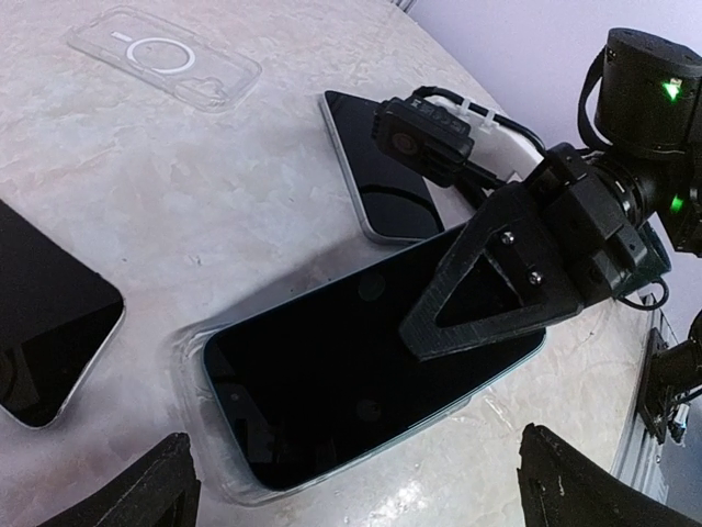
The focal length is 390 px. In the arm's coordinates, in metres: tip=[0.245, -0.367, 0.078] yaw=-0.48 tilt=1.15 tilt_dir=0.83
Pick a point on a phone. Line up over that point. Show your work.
Phone: pixel (318, 383)
Spot straight below the gripper: (289, 470)
Offset right in the picture ≈ 0.006 m
Offset up in the picture ≈ 0.035 m
Picture right, in the arm's axes = (cos(yaw), sin(yaw)) = (cos(-0.48), sin(-0.48)) = (0.887, -0.462)
Picture up, in the arm's axes = (-sin(yaw), cos(yaw)) = (0.462, 0.887)
Move = offset right × picture right + offset up × picture up = 0.006 × (0.887, -0.462) + 0.035 × (0.462, 0.887) = (0.021, 0.028) m
Target = tip + move = (0.245, -0.367) + (0.021, 0.028) = (0.266, -0.339) m
Distance to move = √(0.021² + 0.028²) = 0.035 m
Lined up to begin with (within 0.02 m)? 0.035 ≥ 0.02, so no
